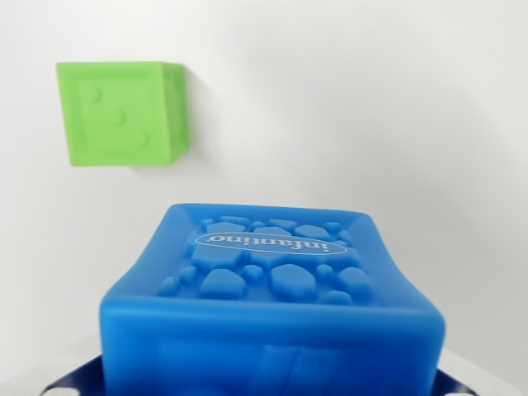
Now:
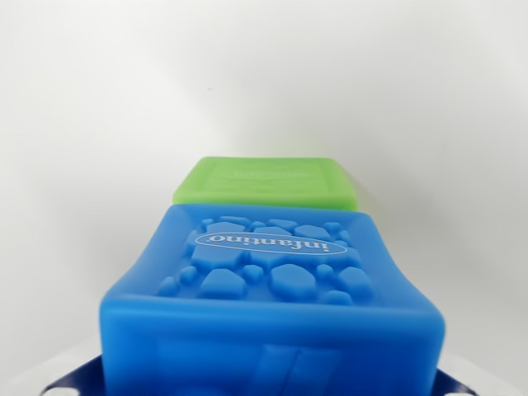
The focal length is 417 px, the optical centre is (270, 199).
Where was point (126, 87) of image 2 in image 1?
[46, 19]
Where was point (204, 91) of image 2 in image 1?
[94, 21]
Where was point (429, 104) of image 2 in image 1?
[236, 26]
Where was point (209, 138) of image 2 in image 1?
[100, 51]
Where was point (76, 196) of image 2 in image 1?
[18, 93]
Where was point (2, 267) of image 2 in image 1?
out of view
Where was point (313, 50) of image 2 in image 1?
out of view
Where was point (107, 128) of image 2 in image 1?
[35, 47]
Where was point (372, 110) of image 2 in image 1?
[201, 30]
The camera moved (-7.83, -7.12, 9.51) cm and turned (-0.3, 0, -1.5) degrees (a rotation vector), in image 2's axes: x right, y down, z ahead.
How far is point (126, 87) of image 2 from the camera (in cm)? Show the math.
In image 1: (46, 19)
Lens distortion: small
With the camera's turn undone = (46, 19) rotated by (0.3, 0, 1.5) degrees = (50, 11)
Disparity in x = 50 − 126 = -76 px
Pixels from centre = 50 − 270 = -220 px
Depth = (focal length × move right − pixels from centre × move ahead) / disparity = (417 × (-7.83) − (-220) × 9.51) / (-76) = (-3265.11 − (-2092.2)) / (-76) = -1172.91 / (-76) = 15.4 cm
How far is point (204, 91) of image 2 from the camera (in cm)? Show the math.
In image 1: (94, 21)
Lens distortion: small
With the camera's turn undone = (94, 21) rotated by (0.3, 0, 1.5) degrees = (98, 14)
Disparity in x = 98 − 204 = -106 px
Pixels from centre = 98 − 270 = -172 px
Depth = (focal length × move right − pixels from centre × move ahead) / disparity = (417 × (-7.83) − (-172) × 9.51) / (-106) = (-3265.11 − (-1635.72)) / (-106) = -1629.39 / (-106) = 15.4 cm
